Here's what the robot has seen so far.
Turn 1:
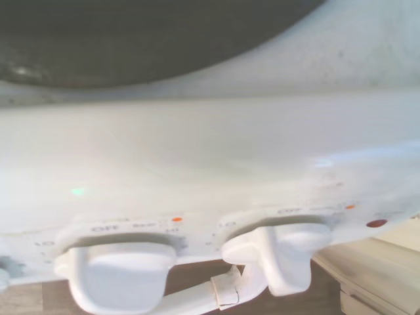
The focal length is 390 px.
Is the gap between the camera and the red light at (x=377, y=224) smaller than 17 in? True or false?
true
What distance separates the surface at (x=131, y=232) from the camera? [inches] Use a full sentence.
Measured from the camera, the surface at (x=131, y=232) is 5.9 in away.
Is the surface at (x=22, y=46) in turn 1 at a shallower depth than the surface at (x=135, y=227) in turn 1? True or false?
true
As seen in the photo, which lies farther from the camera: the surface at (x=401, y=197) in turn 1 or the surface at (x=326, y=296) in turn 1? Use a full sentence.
Depth comparison of the surface at (x=401, y=197) in turn 1 and the surface at (x=326, y=296) in turn 1: the farther is the surface at (x=326, y=296) in turn 1.
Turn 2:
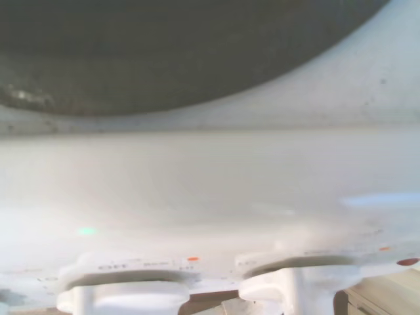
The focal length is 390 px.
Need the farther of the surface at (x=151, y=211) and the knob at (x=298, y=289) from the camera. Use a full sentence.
Checking the surface at (x=151, y=211) against the knob at (x=298, y=289), the farther from the camera turns out to be the knob at (x=298, y=289).
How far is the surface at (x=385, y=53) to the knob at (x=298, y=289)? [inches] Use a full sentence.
Taking depth into account, the surface at (x=385, y=53) and the knob at (x=298, y=289) are 3.3 in apart.
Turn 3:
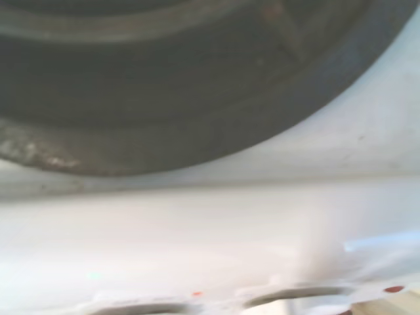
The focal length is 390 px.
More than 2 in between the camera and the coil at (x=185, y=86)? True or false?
true
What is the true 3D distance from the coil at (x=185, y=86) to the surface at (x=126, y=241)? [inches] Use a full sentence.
The actual distance between the coil at (x=185, y=86) and the surface at (x=126, y=241) is close to 2.1 in.
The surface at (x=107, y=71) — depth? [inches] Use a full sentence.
In camera coordinates, the surface at (x=107, y=71) has a depth of 5.0 in.
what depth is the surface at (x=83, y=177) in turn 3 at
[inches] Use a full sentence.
The surface at (x=83, y=177) in turn 3 has a depth from the camera of 4.9 in.
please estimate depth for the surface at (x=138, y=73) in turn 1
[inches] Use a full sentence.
In camera coordinates, the surface at (x=138, y=73) in turn 1 has a depth of 4.6 in.
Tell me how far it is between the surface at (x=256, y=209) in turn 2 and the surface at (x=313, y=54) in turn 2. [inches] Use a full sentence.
The direct distance between the surface at (x=256, y=209) in turn 2 and the surface at (x=313, y=54) in turn 2 works out to 1.8 in.
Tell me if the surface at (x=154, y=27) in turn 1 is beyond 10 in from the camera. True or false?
false
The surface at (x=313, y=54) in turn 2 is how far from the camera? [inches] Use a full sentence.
From the lens, the surface at (x=313, y=54) in turn 2 is about 4.3 in away.
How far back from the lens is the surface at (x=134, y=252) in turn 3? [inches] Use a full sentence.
The surface at (x=134, y=252) in turn 3 has a depth from the camera of 4.7 in.
